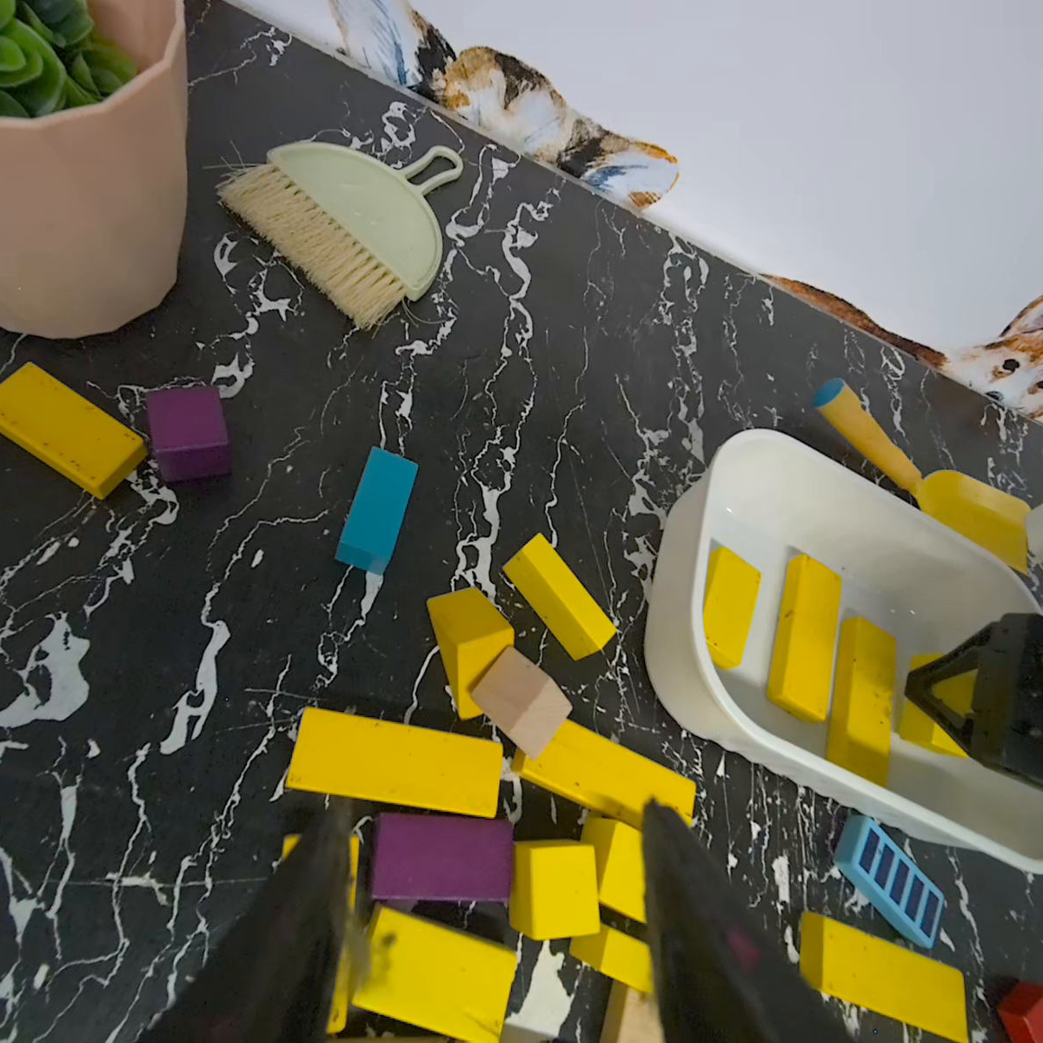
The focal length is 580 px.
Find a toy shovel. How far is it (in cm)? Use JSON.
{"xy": [961, 501], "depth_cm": 44.5}
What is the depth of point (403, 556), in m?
0.297
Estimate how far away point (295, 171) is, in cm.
35.4
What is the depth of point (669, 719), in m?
0.313
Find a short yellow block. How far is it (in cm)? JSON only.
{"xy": [364, 758], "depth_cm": 24.4}
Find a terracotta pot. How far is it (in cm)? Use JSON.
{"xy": [34, 211], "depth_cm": 20.4}
